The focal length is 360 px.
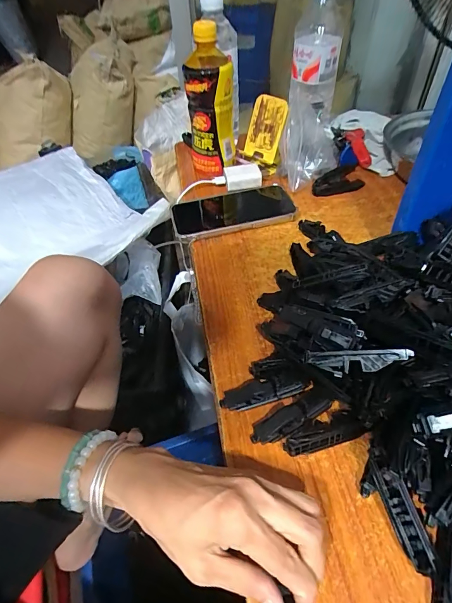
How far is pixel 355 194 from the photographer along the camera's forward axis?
1.705ft

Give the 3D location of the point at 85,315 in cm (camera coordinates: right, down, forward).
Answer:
(-14.0, 1.4, 35.5)

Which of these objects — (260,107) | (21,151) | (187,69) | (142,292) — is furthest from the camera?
(21,151)

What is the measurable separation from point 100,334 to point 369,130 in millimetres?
509

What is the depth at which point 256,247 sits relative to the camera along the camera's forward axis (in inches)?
17.89

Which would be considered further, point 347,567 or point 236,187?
point 236,187

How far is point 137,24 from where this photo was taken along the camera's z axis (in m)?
1.449

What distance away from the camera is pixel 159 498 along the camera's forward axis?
22.5 cm

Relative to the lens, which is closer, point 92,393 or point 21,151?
point 92,393

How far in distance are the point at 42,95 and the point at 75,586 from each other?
1322mm

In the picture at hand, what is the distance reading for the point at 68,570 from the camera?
46.2cm

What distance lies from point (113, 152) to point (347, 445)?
1.072 m

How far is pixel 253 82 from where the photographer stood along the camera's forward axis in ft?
5.023

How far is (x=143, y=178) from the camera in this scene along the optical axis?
1019 mm

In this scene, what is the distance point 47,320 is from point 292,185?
0.366 meters

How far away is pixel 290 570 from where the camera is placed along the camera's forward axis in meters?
0.201

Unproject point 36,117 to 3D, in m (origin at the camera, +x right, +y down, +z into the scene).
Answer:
(-0.637, -0.618, 1.196)

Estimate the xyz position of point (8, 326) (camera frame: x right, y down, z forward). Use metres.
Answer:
(-0.205, 0.024, 0.336)

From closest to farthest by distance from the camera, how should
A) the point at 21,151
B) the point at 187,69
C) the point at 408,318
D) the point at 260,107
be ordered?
the point at 408,318
the point at 187,69
the point at 260,107
the point at 21,151

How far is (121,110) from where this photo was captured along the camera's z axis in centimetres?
125.7

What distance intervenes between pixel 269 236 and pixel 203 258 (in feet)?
0.306

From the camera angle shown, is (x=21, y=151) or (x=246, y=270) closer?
(x=246, y=270)

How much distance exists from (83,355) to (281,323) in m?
0.203
